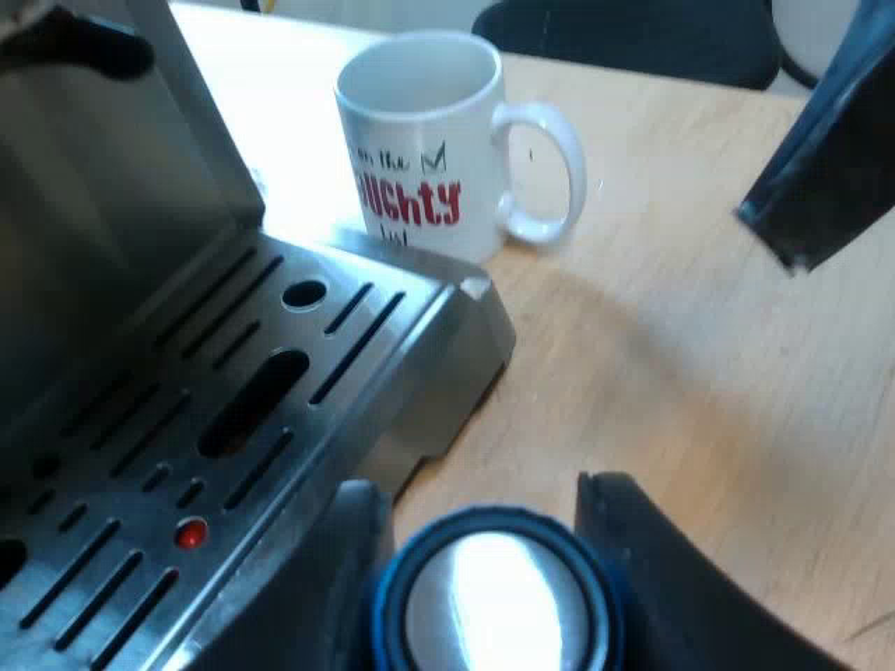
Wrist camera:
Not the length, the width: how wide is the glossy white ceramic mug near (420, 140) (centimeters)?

10.5

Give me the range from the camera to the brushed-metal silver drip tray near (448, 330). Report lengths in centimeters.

33.8

